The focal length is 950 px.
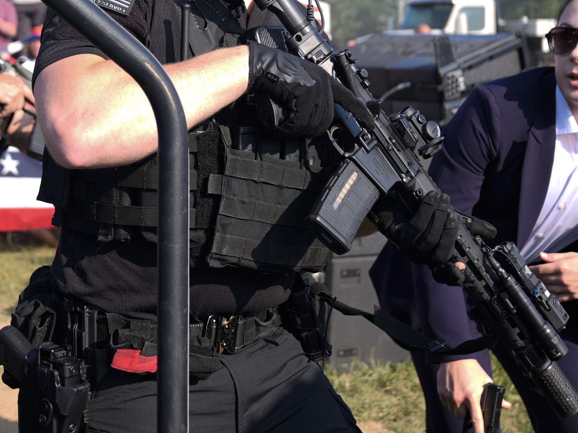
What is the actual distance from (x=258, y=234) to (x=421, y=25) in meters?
18.2

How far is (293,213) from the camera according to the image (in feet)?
6.90

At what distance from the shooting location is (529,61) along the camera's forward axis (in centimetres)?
833

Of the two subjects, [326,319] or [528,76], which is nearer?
[326,319]

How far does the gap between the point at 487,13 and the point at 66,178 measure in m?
19.4

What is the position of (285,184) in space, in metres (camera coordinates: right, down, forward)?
(-0.01, -0.07, 2.08)

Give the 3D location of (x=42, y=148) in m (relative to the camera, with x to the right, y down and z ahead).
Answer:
(-0.97, -0.27, 3.77)

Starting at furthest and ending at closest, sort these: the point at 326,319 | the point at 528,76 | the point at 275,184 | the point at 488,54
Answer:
1. the point at 488,54
2. the point at 528,76
3. the point at 326,319
4. the point at 275,184

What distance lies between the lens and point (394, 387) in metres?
5.47

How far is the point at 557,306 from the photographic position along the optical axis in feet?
8.13

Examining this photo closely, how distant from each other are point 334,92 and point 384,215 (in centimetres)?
35

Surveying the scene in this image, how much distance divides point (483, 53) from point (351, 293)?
9.70ft

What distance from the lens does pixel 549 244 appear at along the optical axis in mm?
3132

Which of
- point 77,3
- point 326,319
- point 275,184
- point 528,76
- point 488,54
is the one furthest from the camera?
point 488,54

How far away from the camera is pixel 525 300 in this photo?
2.41 m

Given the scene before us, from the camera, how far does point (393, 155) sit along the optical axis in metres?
2.24

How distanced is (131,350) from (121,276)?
15 centimetres

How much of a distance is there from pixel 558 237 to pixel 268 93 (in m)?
1.56

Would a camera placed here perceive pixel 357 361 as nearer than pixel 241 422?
No

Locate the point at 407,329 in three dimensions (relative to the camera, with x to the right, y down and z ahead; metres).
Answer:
(0.31, 0.29, 2.49)

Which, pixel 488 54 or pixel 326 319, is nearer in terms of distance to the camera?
pixel 326 319

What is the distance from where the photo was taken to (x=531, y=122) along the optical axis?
116 inches

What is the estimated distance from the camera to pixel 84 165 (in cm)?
176
